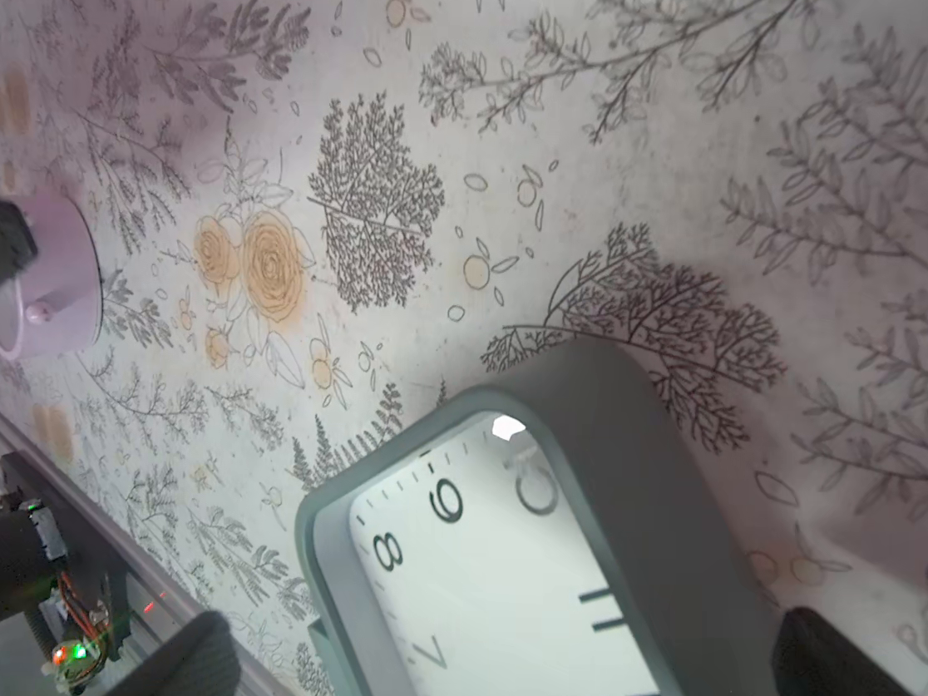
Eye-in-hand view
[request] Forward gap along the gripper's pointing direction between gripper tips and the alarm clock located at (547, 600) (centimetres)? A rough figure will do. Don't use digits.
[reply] Four centimetres
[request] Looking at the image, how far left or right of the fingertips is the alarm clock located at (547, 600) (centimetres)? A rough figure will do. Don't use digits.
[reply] One centimetre to the right
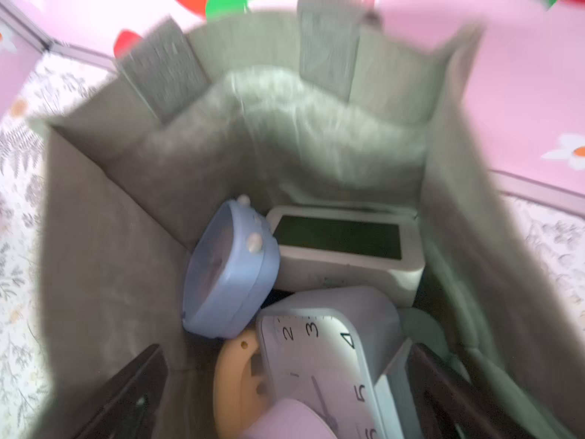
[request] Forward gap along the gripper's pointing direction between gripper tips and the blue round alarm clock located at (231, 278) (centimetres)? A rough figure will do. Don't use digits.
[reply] Eight centimetres
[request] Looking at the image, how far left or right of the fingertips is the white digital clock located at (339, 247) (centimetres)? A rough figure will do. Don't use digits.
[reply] Four centimetres to the right
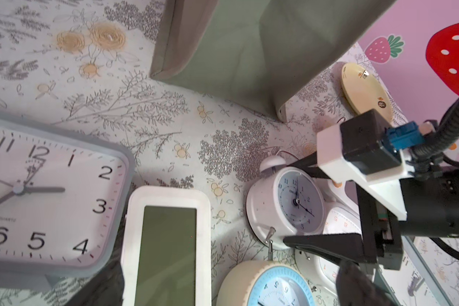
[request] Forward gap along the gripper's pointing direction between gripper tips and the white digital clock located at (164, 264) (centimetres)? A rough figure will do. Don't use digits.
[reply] Six centimetres
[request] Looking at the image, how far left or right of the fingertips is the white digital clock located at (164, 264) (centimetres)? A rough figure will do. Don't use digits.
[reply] Five centimetres to the left
